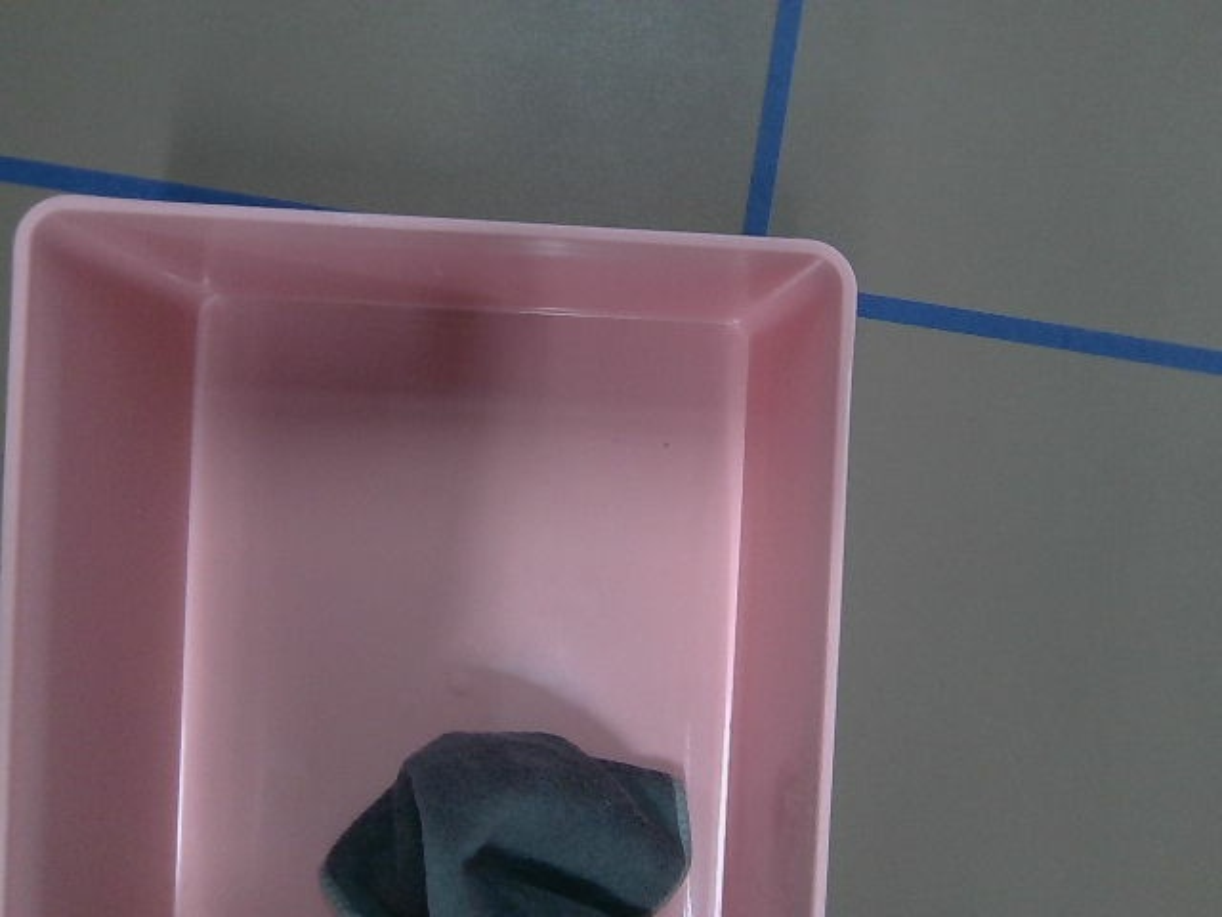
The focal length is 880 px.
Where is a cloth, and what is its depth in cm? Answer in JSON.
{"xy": [518, 833], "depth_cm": 31.2}
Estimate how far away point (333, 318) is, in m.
0.354
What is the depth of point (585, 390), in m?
0.360
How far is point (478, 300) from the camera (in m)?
0.348
